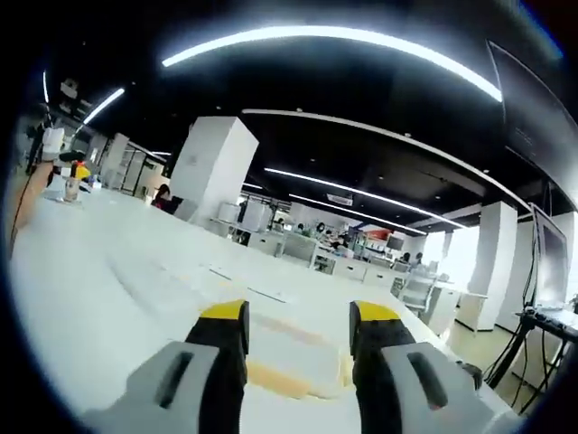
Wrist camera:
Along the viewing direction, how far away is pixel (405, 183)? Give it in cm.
That's 375.0cm.
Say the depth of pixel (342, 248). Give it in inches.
Maybe 126.0in.
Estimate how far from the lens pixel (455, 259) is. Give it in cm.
I'd estimate 351.9cm.
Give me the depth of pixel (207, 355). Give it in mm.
Pixel (207, 355) sits about 51mm away.
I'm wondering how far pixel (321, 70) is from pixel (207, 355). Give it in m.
I get 2.699m.
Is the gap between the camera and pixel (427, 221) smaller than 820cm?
yes
